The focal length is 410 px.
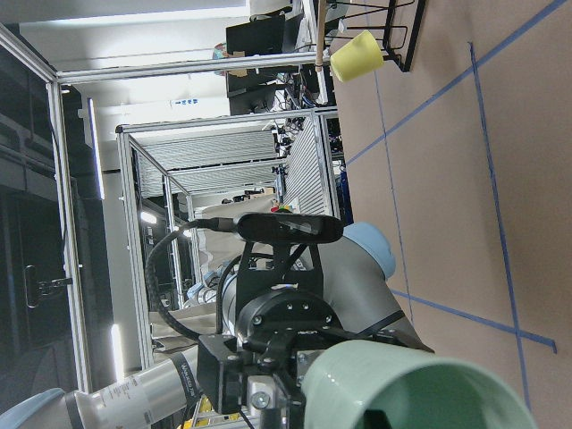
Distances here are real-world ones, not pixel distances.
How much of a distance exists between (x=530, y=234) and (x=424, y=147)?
321 mm

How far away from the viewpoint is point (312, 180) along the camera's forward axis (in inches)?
89.01

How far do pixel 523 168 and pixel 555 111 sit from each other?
91mm

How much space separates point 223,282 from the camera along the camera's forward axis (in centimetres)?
38.9

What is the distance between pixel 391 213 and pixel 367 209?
0.194 metres

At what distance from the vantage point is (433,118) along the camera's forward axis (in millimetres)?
777

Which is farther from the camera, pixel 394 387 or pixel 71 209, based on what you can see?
pixel 71 209

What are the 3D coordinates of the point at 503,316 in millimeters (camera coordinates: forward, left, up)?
(639, -335, -161)

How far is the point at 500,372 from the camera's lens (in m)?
0.669

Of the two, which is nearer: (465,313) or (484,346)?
(484,346)

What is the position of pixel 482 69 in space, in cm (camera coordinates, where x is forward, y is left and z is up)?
(60.8, -28.7, 21.2)

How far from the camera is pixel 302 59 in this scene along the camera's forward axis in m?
1.392

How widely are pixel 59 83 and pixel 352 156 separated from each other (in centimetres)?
96.7

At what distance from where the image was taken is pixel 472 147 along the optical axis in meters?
0.661

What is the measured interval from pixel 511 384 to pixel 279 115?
1658 millimetres

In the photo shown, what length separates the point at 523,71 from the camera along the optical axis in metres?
0.526

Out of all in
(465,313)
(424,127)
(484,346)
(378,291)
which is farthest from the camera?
(424,127)

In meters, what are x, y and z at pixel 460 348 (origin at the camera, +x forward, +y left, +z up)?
(0.785, -0.330, -0.257)

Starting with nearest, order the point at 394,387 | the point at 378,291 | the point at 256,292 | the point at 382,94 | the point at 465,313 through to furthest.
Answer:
the point at 394,387
the point at 256,292
the point at 378,291
the point at 465,313
the point at 382,94

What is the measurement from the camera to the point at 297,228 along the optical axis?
317mm

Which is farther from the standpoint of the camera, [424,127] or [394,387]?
[424,127]

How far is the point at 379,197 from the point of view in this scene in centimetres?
113.3

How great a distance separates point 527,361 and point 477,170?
0.961 feet
